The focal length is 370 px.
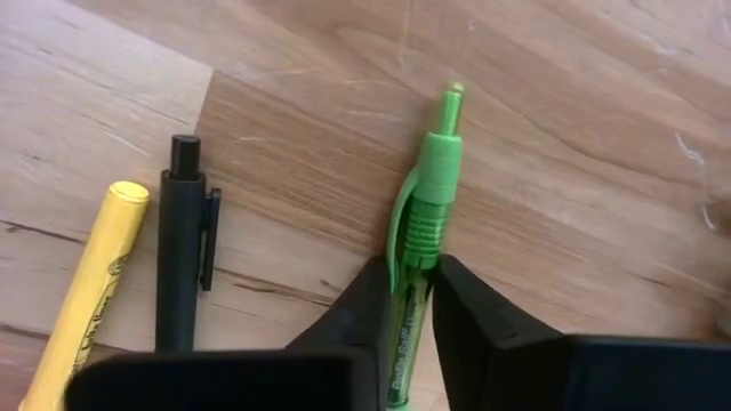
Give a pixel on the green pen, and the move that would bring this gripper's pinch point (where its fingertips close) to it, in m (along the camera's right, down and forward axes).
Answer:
[425, 206], offset (0.003, -0.019, -0.016)

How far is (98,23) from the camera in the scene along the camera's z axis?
7.9 centimetres

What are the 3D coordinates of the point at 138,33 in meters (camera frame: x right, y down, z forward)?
(-0.051, -0.038, 0.080)

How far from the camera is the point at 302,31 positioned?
0.083m

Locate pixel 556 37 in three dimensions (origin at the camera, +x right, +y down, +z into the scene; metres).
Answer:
(0.045, -0.041, 0.089)

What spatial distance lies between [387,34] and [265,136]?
1.49 inches

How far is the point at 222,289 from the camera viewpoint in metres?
0.104

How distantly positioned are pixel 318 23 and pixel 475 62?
39mm

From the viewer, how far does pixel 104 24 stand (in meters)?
0.079

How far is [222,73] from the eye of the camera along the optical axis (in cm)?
8.5

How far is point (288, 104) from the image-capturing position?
0.291 feet

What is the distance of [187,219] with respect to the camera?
90 millimetres

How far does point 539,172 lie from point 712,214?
6.0cm

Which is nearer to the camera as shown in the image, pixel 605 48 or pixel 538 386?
pixel 538 386

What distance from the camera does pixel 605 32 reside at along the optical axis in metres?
0.090

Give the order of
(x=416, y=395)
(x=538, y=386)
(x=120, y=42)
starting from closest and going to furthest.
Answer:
(x=538, y=386), (x=120, y=42), (x=416, y=395)

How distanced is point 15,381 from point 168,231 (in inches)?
2.88

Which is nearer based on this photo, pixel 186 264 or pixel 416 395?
pixel 186 264
